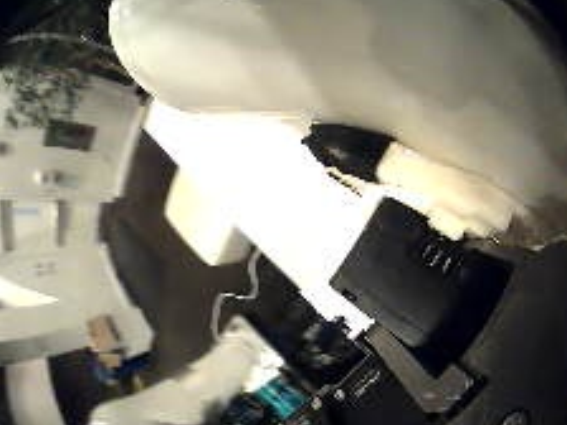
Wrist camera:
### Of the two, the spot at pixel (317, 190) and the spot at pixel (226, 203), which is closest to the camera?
The spot at pixel (317, 190)

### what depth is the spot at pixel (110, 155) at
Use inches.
~70.2 inches

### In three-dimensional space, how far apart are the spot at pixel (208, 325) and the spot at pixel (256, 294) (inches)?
~20.6 inches

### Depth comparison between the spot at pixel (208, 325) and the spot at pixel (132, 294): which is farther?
The spot at pixel (132, 294)

